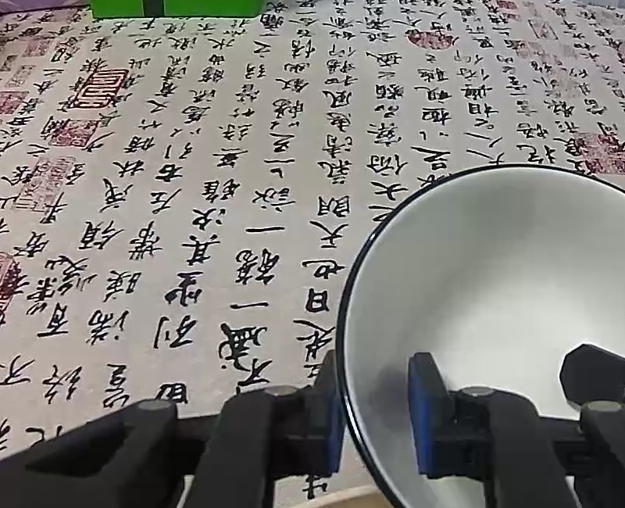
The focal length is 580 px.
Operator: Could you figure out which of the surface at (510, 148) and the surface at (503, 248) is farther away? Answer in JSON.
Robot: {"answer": "surface at (510, 148)"}
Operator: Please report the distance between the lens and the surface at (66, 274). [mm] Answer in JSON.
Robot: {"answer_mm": 308}
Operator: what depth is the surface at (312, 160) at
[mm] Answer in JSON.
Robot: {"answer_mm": 377}
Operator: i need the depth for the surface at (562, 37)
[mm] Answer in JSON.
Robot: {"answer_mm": 529}
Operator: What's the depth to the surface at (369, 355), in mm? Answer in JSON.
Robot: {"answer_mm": 140}
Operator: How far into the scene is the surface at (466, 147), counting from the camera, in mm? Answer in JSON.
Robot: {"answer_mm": 391}
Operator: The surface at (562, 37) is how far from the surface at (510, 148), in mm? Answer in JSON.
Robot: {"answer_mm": 230}
